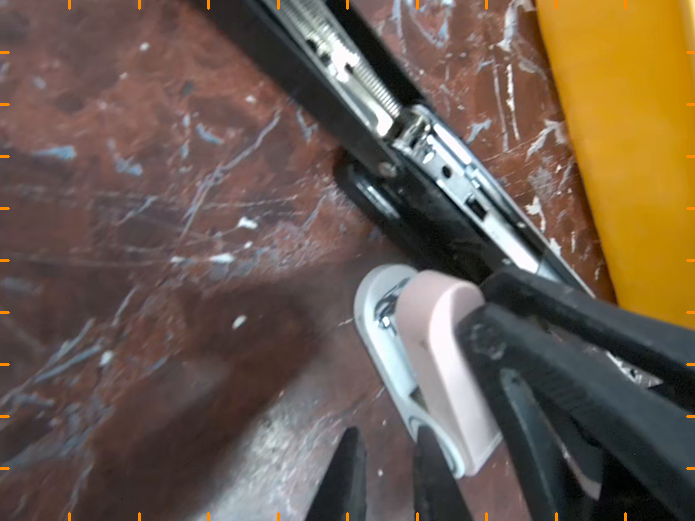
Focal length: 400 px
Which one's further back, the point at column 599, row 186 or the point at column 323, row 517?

point at column 599, row 186

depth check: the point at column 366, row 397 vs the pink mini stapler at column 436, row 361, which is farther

point at column 366, row 397

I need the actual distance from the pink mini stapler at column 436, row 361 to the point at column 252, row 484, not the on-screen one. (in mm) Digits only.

63

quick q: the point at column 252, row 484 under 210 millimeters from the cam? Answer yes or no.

Yes

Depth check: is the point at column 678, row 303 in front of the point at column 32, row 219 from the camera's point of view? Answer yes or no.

No

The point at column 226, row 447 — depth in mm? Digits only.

118

